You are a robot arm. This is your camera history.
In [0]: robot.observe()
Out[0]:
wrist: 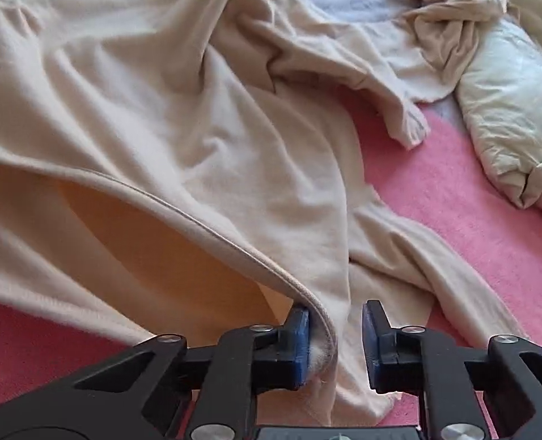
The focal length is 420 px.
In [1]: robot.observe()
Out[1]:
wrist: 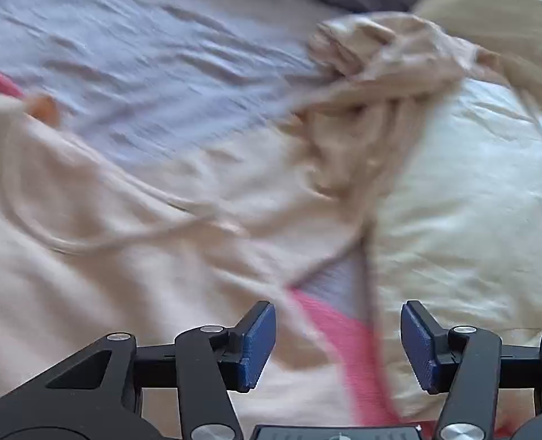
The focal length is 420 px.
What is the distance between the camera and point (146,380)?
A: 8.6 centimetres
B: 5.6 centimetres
A
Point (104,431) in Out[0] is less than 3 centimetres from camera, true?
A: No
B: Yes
A
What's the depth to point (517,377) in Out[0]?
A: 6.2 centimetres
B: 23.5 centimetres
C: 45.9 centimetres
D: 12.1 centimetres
A
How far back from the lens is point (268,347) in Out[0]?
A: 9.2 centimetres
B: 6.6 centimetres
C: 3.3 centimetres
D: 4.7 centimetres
A
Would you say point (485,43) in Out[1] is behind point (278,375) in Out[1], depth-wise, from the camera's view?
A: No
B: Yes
B
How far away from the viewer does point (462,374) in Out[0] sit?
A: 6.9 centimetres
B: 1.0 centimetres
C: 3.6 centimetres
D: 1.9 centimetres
A
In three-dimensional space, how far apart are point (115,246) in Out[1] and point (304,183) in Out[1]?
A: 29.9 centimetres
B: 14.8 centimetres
B
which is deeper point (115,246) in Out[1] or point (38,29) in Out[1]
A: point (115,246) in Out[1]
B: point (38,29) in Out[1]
B
